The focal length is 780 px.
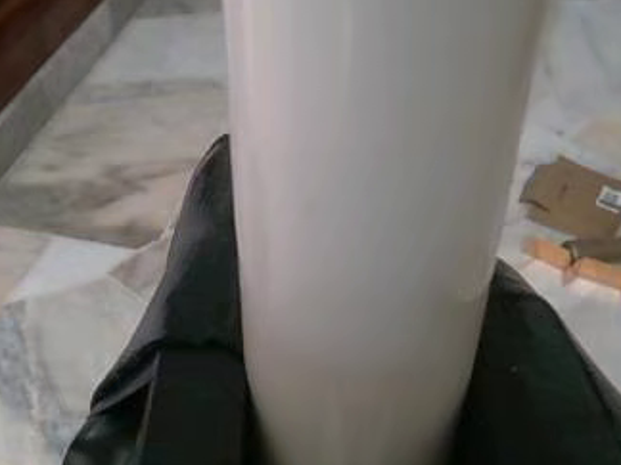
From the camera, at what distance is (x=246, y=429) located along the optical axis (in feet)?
0.21

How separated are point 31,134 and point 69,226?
0.757 feet

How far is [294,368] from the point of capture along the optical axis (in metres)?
0.06

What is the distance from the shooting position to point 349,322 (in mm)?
60

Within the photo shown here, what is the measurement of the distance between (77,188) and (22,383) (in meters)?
0.37

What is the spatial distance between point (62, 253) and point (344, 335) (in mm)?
1104

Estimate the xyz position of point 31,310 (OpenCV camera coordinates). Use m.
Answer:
(-0.378, 0.108, 1.024)

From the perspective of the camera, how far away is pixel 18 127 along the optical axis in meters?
1.23

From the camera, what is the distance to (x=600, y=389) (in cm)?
7.1

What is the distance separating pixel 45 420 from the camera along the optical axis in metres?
0.91

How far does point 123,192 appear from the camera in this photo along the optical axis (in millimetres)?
1201

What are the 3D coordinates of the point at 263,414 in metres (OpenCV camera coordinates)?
(-0.004, 0.016, 0.068)

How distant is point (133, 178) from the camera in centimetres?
122.4

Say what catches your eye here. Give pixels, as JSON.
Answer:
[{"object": "pale broom handle", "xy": [380, 150]}]
